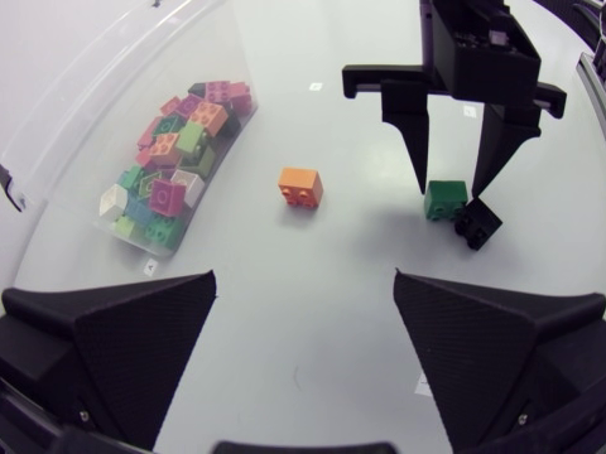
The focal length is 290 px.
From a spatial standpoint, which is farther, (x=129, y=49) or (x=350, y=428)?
(x=350, y=428)

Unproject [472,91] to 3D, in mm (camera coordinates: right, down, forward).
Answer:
(72, -56, 95)

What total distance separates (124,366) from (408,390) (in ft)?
0.645

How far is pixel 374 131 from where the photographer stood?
285mm

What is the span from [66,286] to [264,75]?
426mm

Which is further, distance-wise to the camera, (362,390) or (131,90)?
(362,390)

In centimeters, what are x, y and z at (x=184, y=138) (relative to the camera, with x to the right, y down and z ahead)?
(-11.0, -8.1, 24.0)

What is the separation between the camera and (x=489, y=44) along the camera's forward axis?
8.0 cm

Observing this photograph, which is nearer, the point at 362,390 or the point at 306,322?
the point at 362,390

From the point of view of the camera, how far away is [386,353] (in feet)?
0.641

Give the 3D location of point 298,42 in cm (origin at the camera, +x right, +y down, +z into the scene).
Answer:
(-0.8, -30.4, 40.1)

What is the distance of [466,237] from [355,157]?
133 millimetres

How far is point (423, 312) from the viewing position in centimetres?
8.5

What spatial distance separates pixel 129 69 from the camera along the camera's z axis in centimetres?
14.5

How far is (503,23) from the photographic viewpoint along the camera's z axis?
7.0cm

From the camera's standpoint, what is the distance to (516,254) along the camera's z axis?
7.77 inches

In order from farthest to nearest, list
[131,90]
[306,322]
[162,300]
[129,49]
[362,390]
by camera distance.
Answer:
[306,322], [362,390], [131,90], [129,49], [162,300]

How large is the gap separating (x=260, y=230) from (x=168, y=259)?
106 mm

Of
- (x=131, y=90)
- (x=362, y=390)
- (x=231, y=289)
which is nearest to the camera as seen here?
(x=131, y=90)

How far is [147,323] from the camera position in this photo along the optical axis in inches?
2.39

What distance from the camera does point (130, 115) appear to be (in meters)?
0.171

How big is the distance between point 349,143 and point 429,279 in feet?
0.735

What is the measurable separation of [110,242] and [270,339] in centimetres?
24.6
